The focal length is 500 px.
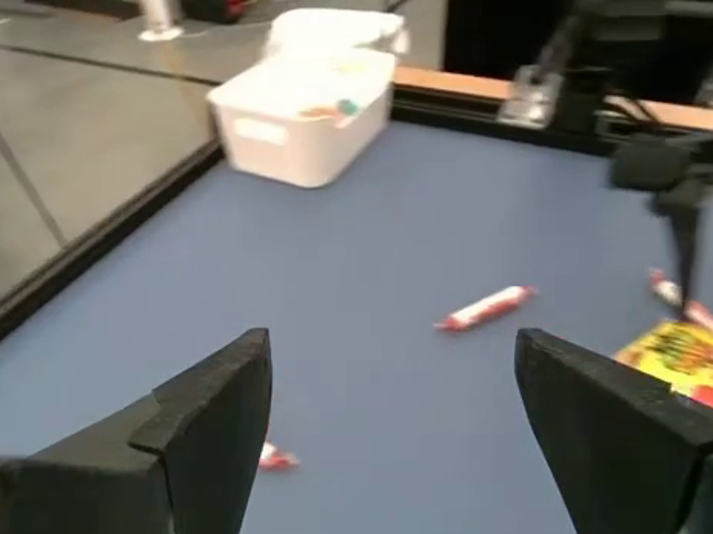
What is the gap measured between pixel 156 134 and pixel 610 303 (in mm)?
2544

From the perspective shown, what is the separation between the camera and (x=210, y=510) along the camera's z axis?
7.2 centimetres

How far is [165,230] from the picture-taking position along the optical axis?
47.4cm

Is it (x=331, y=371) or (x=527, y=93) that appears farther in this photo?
(x=527, y=93)

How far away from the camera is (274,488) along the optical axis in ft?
0.933

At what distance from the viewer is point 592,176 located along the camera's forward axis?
532 millimetres

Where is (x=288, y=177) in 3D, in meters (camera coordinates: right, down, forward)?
(-0.071, -0.093, 0.523)

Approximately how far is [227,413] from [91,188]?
238.7 cm

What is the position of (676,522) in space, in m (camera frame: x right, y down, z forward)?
(0.040, 0.032, 0.062)

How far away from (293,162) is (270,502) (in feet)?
1.079

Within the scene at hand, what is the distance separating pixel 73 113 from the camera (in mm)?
2720

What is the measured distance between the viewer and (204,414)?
0.069 metres

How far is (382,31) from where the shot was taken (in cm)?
150.4

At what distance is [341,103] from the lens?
617 mm

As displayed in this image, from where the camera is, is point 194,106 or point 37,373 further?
point 194,106

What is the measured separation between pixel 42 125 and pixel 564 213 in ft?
9.580

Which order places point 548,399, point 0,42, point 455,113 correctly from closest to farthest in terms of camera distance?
1. point 548,399
2. point 455,113
3. point 0,42

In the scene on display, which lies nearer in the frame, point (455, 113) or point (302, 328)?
point (302, 328)

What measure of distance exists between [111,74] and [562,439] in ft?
12.038

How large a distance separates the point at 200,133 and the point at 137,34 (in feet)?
5.914

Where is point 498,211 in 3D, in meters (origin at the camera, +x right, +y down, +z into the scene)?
(0.137, -0.054, 0.485)

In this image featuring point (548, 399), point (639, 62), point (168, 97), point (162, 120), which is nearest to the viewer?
point (548, 399)

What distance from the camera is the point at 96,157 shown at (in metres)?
2.346
